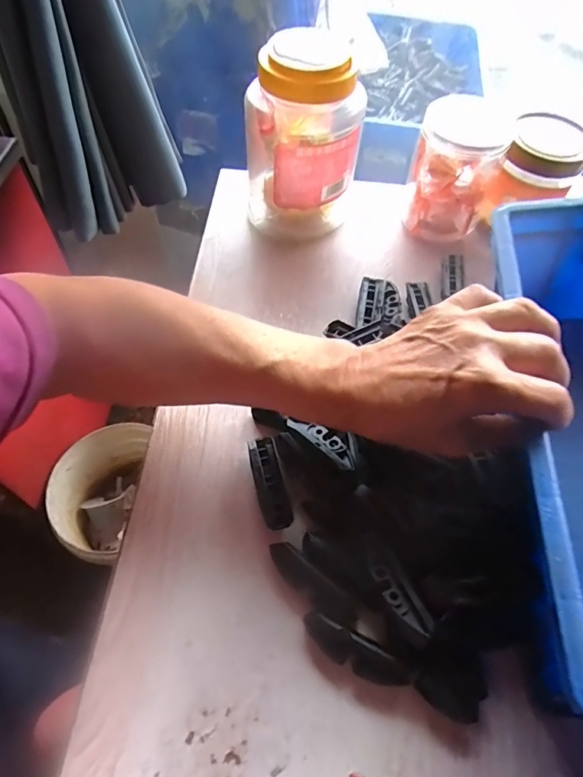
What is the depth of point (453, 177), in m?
0.452
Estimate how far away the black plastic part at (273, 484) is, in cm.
35.7
